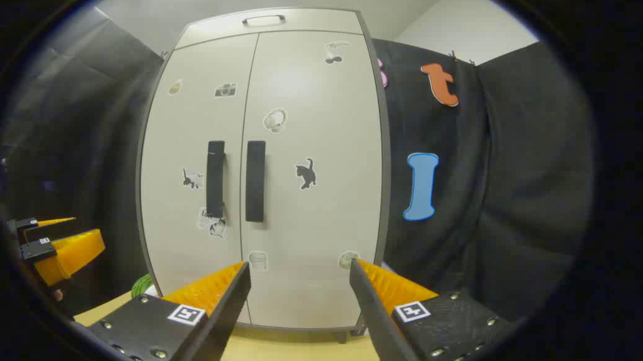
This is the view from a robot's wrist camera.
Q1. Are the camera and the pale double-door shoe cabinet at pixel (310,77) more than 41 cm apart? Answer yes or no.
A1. No.

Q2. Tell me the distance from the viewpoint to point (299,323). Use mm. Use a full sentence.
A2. From the viewpoint of this photo, point (299,323) is 324 mm away.

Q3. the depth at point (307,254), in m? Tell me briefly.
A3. In camera coordinates, point (307,254) has a depth of 0.326 m.

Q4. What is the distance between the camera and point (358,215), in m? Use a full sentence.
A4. The estimated depth of point (358,215) from the camera is 0.331 m.

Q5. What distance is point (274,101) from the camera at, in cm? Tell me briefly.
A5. Point (274,101) appears at a camera distance of 32.1 cm.

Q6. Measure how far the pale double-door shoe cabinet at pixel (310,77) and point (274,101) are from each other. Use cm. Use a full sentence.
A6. A string stretched from the pale double-door shoe cabinet at pixel (310,77) to point (274,101) would measure 8.7 cm.

